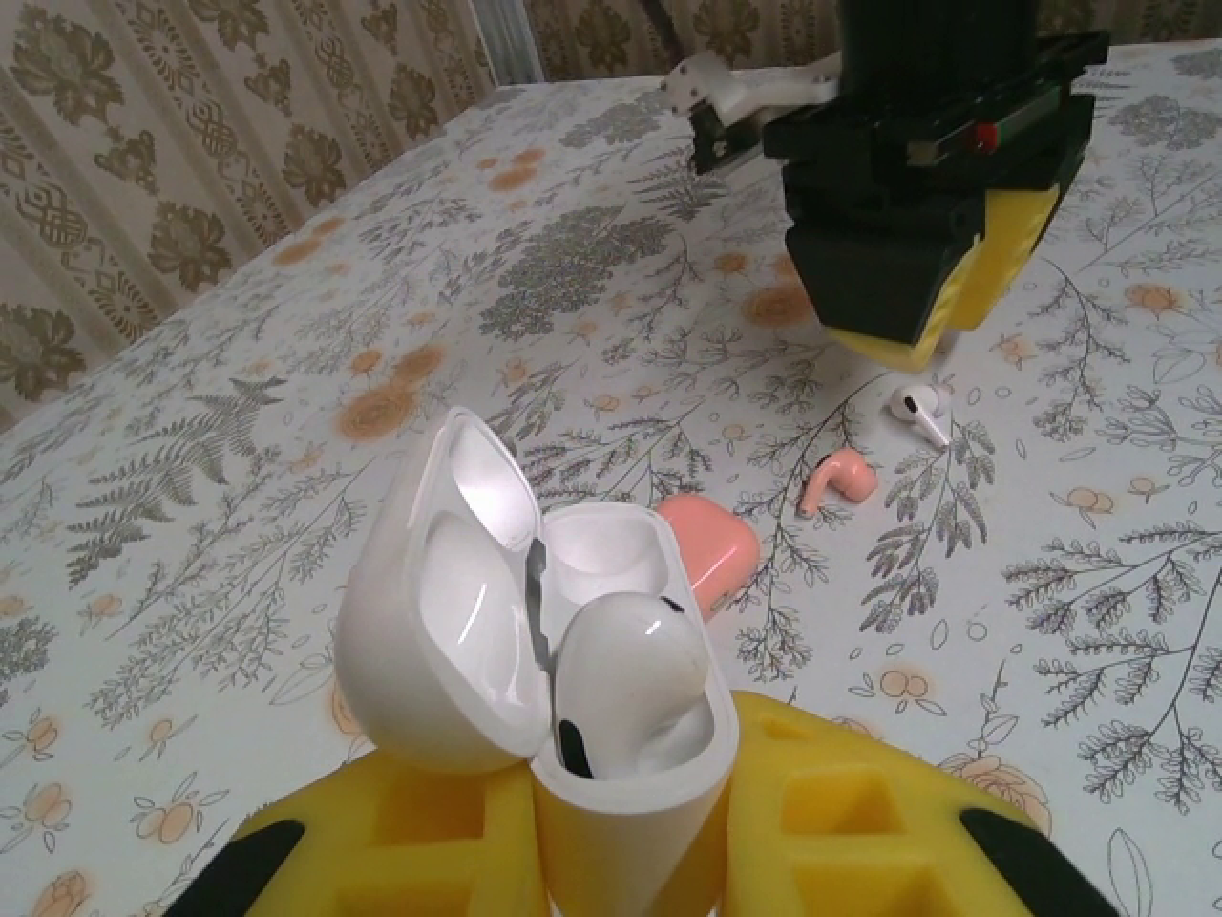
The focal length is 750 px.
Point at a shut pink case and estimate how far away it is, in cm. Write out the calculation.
Location: (707, 545)
Edge pixels: (695, 494), (736, 591)
Apparent size = √((736 − 695)² + (591 − 494)²) = 105 px
Actual size ≈ 3.9 cm
Depth = focal length × actual size ÷ apparent size = 750 × 3.9 ÷ 105 = 27.9 cm
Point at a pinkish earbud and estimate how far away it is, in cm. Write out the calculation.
Location: (837, 478)
Edge pixels: (798, 502), (870, 466)
Apparent size = √((870 − 798)² + (502 − 466)²) = 80 px
Actual size ≈ 3.0 cm
Depth = focal length × actual size ÷ apparent size = 750 × 3.0 ÷ 80 = 28.1 cm
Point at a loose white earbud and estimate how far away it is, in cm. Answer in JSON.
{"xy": [921, 409], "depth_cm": 29.3}
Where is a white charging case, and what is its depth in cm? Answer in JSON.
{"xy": [440, 660], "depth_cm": 6.0}
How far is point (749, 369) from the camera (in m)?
0.35
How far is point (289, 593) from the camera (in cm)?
31.5
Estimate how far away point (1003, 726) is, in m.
0.21
